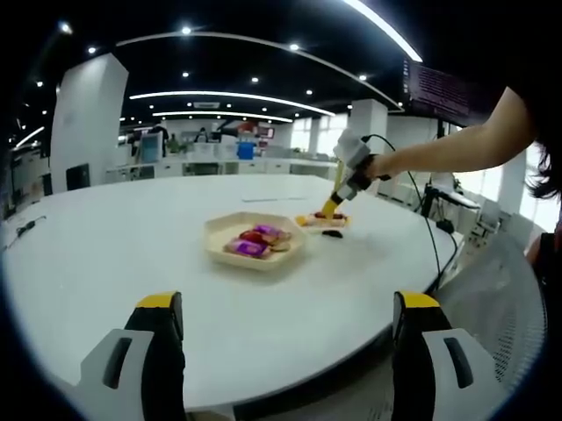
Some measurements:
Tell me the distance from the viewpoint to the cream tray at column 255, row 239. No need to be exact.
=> 34 cm
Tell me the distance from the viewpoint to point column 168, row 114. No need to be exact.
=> 466 cm
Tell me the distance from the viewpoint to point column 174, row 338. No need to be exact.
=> 6 cm
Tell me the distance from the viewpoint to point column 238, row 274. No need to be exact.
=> 28 cm
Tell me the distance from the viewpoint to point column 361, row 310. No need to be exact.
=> 22 cm
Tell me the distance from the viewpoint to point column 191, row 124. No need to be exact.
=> 499 cm
